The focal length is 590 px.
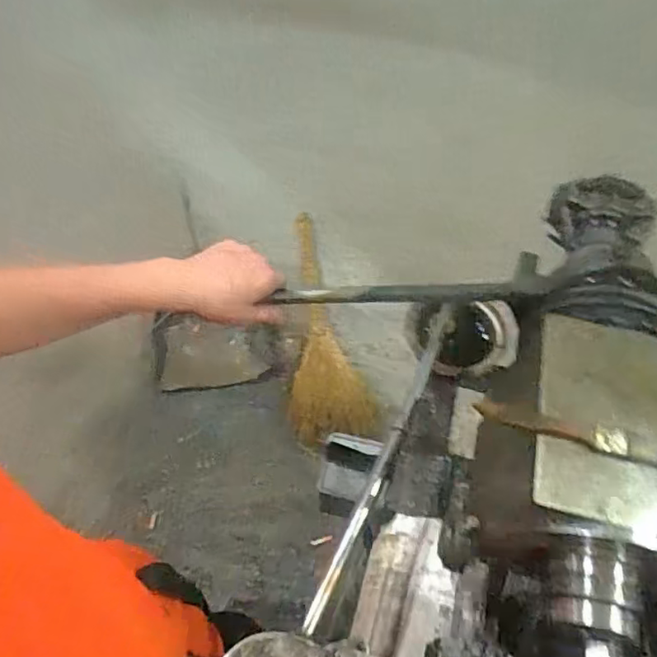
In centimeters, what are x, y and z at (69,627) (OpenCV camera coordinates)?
(-12.8, 14.8, 28.5)

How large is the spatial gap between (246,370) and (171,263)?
111.6 cm

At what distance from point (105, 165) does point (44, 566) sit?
5.633ft

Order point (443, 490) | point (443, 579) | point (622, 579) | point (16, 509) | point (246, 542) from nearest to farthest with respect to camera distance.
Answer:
point (16, 509) → point (622, 579) → point (443, 579) → point (443, 490) → point (246, 542)

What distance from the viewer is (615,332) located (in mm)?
512

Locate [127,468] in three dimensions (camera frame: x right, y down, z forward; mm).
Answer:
(-500, 348, 1441)

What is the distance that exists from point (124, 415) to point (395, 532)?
3.264 ft

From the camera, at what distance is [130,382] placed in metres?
1.527

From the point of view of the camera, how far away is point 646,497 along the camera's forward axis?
0.435 meters

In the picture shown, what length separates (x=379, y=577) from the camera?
681mm

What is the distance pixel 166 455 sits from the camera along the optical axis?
1.479 metres

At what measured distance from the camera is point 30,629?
0.839 ft

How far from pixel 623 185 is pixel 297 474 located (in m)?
1.054

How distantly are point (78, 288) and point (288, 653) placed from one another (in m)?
0.348

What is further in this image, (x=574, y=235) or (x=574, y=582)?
(x=574, y=235)

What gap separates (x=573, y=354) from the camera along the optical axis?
0.493 meters

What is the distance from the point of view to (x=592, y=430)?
1.496 feet

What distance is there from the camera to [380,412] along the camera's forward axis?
1520 mm

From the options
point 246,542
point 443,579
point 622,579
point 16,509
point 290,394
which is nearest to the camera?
point 16,509

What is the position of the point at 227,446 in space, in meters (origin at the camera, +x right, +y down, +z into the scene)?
(-0.262, 0.307, 1.512)

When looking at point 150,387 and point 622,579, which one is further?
point 150,387

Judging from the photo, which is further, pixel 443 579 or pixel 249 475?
pixel 249 475

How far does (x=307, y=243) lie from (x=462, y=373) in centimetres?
118.0
